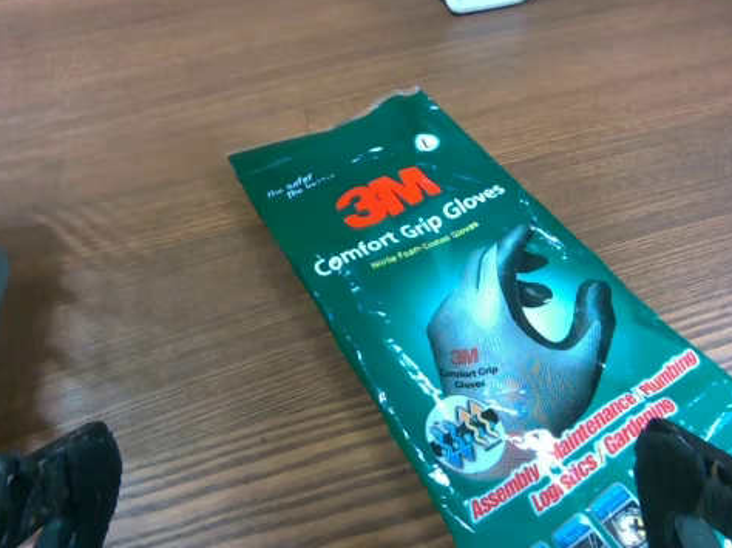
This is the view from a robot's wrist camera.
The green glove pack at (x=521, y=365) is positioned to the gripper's right.
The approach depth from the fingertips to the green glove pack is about 10.5 cm.
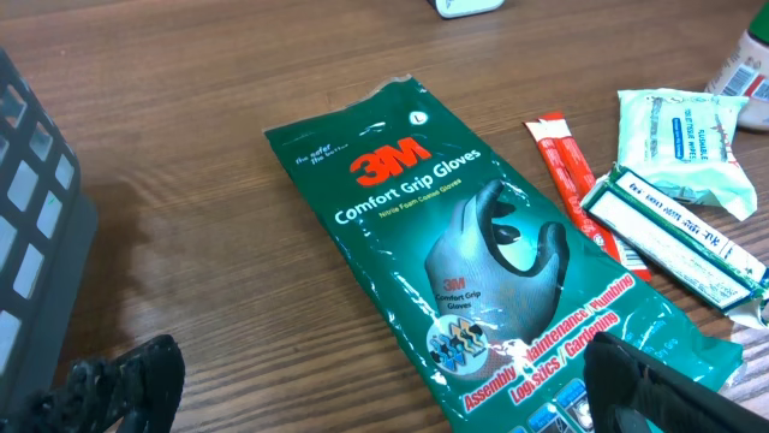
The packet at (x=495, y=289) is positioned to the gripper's right.
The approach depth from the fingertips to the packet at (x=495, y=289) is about 10.6 cm.
